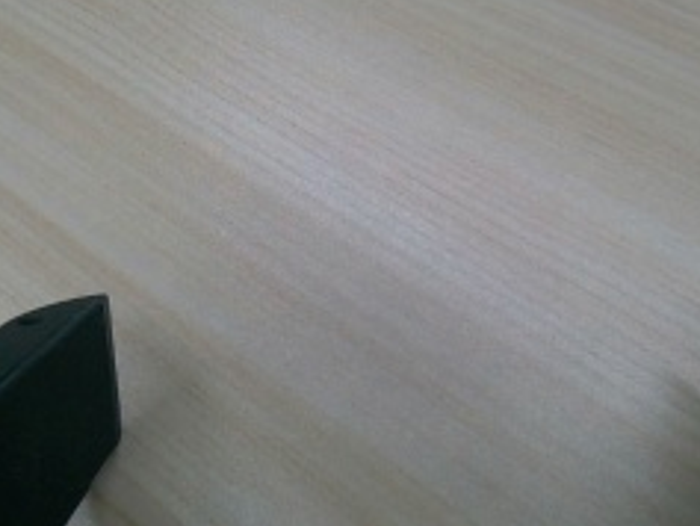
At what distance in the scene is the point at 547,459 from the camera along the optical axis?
0.095 metres

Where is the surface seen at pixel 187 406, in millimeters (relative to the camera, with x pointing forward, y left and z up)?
(100, 25, -22)

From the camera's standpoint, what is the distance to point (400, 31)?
0.444 feet

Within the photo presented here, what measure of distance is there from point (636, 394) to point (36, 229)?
10.5cm

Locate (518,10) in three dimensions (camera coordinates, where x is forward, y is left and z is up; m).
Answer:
(0.138, -0.036, 0.054)

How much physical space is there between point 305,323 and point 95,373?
3.8 centimetres

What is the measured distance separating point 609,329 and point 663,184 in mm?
32

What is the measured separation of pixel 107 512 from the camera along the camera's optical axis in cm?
9.3

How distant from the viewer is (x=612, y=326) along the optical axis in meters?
0.104

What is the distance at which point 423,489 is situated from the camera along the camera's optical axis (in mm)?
93

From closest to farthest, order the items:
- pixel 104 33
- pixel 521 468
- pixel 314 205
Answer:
pixel 521 468 < pixel 314 205 < pixel 104 33

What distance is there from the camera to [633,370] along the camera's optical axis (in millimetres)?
101

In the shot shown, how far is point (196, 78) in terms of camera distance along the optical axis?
0.130 metres

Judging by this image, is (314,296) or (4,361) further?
(314,296)

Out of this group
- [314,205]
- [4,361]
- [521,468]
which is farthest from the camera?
[314,205]

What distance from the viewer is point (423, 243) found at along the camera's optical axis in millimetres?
112

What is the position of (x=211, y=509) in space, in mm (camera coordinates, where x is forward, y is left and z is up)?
(93, 20, -36)

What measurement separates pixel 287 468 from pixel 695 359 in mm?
67

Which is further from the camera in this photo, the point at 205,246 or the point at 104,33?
the point at 104,33

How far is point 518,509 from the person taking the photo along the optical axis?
0.301 ft

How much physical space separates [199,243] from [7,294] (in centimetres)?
3.3

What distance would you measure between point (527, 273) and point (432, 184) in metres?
0.024

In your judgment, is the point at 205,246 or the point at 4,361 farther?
the point at 205,246
